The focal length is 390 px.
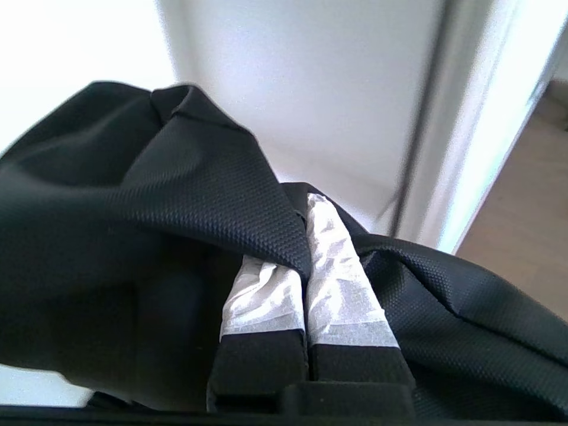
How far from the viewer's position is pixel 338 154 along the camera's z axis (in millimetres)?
762

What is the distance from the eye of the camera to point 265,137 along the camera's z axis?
0.871m

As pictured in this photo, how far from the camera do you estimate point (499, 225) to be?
1414mm

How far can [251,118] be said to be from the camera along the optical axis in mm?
862

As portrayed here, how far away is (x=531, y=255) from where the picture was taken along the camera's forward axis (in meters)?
1.302

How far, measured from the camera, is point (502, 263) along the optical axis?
4.223 feet

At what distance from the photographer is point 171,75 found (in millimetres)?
709

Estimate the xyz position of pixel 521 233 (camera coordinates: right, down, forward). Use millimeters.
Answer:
(815, 71, 1373)

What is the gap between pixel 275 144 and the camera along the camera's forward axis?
87.3cm

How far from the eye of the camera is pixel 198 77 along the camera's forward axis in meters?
0.797
